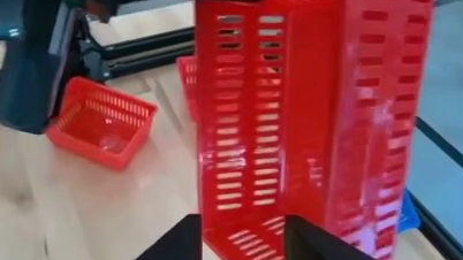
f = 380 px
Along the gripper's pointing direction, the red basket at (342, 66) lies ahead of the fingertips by 60 millimetres.
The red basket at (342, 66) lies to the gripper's right.
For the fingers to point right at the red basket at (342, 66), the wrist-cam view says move up.
